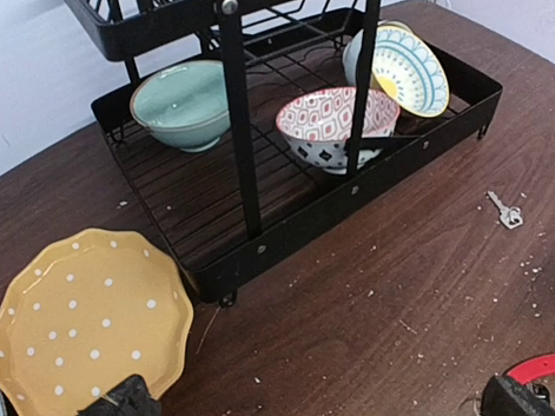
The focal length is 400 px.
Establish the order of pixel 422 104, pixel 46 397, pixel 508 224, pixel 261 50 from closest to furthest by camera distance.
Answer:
pixel 46 397 < pixel 508 224 < pixel 422 104 < pixel 261 50

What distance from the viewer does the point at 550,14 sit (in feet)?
1.897

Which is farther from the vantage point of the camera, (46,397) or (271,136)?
(271,136)

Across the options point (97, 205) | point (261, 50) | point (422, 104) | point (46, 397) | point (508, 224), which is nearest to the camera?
point (46, 397)

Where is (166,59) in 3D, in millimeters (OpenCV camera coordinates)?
(-164, -213, 535)

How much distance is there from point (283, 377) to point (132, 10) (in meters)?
0.453

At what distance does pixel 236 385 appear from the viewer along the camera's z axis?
28.5cm

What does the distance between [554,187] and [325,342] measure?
13.07 inches

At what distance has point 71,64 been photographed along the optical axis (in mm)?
448

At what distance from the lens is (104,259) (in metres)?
0.350

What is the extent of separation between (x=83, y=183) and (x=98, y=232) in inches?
4.23

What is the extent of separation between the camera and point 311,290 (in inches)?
13.17

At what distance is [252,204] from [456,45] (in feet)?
1.835

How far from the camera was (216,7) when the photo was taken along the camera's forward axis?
157 millimetres

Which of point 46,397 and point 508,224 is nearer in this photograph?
point 46,397

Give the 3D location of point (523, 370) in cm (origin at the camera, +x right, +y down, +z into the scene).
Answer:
(20.2, 13.9, 26.8)

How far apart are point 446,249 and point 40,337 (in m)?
0.385

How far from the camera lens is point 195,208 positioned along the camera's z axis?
1.290 ft

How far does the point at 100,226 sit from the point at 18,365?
0.542 feet

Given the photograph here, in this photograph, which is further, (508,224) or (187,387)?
(508,224)

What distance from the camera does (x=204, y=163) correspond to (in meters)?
0.432

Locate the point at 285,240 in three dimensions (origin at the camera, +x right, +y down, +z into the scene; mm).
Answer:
(6, 26, 311)

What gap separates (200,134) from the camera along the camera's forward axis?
364 millimetres
